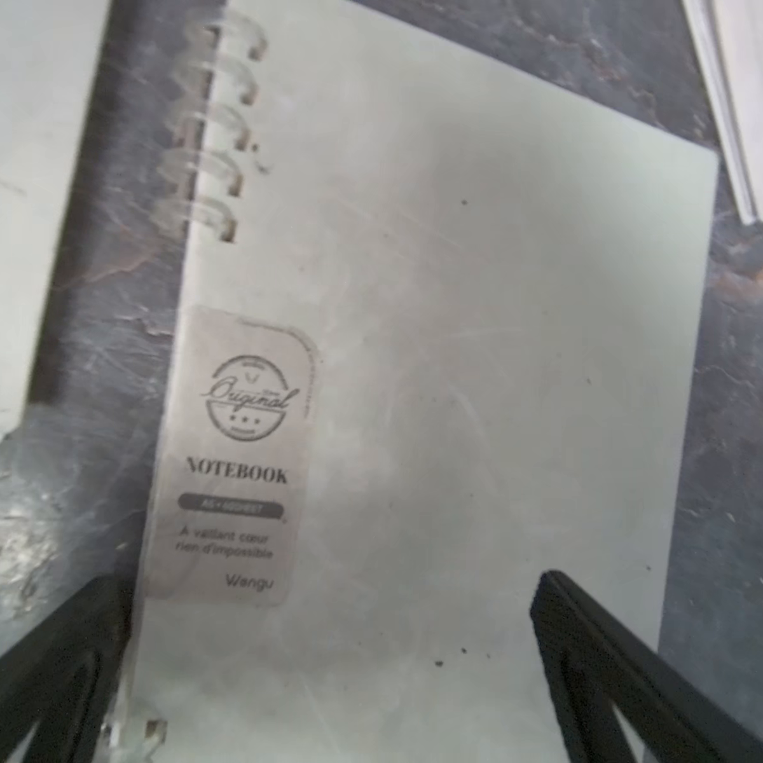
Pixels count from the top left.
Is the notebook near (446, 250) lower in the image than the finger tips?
no

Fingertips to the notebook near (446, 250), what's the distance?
0.090 m

